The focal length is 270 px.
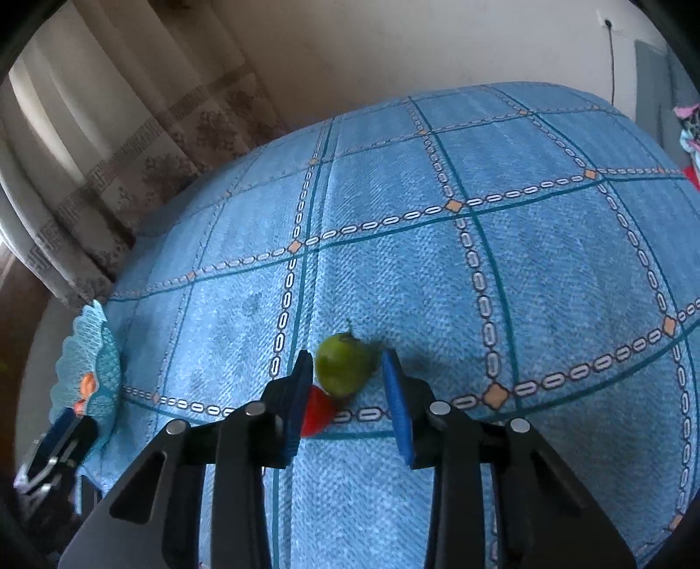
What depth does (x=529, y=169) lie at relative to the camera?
0.534ft

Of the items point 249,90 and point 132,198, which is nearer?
point 132,198

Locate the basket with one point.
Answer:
(88,363)

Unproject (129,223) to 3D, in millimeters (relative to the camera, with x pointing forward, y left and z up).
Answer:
(366, 403, 121)

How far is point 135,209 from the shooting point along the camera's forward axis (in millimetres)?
376

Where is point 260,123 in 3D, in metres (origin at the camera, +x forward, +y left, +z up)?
(0.852, 0.332, 0.630)

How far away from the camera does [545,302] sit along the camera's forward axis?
11.7 cm

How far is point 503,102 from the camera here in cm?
23.0

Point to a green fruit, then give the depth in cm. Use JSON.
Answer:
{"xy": [346, 366], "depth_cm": 12.4}

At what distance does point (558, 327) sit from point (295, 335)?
155 millimetres

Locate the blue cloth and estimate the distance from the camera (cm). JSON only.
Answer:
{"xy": [525, 263], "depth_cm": 13.3}

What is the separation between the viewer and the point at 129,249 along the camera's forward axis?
1.182 ft

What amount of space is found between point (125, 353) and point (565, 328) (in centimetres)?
39.5

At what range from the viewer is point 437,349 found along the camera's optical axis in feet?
0.428

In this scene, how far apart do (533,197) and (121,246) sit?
571 millimetres

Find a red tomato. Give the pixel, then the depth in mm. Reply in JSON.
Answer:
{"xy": [320, 412], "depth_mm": 122}

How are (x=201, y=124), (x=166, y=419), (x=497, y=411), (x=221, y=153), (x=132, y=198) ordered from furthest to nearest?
1. (x=221, y=153)
2. (x=201, y=124)
3. (x=132, y=198)
4. (x=166, y=419)
5. (x=497, y=411)

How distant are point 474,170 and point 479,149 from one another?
0.036 metres

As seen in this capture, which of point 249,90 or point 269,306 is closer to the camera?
point 269,306

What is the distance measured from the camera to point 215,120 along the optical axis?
55.2 cm

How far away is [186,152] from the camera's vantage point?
18.92 inches
